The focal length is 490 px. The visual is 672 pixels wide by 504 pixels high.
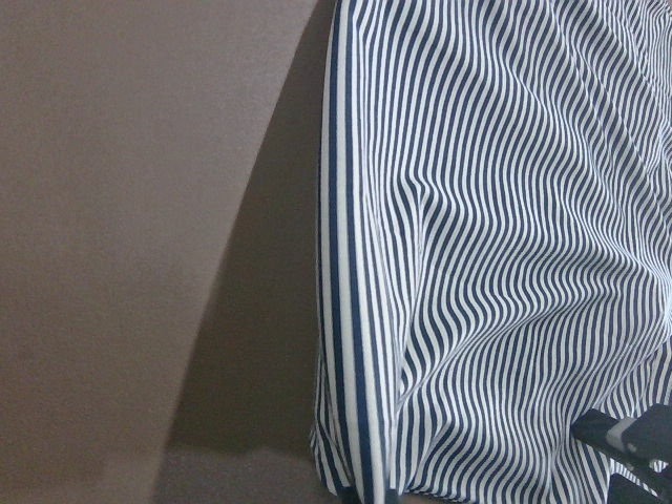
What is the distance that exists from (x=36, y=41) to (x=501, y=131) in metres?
0.22

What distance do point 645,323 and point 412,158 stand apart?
0.23 m

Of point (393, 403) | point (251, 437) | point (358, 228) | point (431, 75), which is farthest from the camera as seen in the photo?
point (431, 75)

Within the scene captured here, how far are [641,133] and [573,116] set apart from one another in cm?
10.9

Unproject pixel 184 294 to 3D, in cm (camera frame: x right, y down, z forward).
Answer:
(-5.4, 1.4, 17.2)

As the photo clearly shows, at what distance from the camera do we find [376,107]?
0.722ft

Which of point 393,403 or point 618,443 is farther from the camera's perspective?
point 618,443

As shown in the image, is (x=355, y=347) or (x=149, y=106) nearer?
(x=355, y=347)

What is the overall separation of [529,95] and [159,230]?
0.22m

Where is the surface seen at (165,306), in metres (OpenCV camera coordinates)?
(-0.059, 0.018, 0.168)

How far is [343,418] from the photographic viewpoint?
0.13m

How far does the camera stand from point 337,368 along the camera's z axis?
138 mm

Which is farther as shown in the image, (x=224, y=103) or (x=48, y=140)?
(x=224, y=103)

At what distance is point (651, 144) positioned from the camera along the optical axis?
39.2cm

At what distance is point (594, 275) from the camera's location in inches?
12.20

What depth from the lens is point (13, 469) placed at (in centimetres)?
14.0

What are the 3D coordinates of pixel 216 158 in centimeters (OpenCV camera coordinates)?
(-4.5, -3.6, 18.3)

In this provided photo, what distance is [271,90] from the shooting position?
0.651 ft

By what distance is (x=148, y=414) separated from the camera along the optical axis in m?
0.16

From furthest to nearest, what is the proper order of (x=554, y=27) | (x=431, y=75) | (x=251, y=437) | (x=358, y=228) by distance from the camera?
(x=554, y=27) → (x=431, y=75) → (x=251, y=437) → (x=358, y=228)

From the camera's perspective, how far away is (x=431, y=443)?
0.722 feet

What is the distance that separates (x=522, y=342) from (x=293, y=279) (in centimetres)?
14.3

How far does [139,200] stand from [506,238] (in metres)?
0.18
